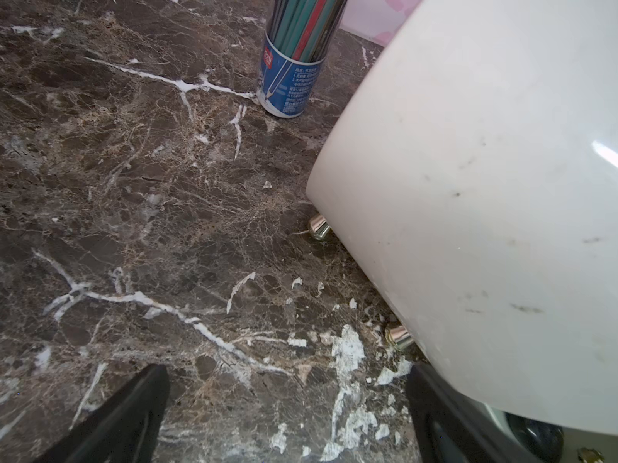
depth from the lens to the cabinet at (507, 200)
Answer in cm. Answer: ~10.8 centimeters
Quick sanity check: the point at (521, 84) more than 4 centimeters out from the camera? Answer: Yep
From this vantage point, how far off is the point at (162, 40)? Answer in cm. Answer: ~29.4 centimeters
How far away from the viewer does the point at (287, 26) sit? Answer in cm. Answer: ~22.6 centimeters
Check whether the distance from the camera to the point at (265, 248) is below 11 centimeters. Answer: Nope
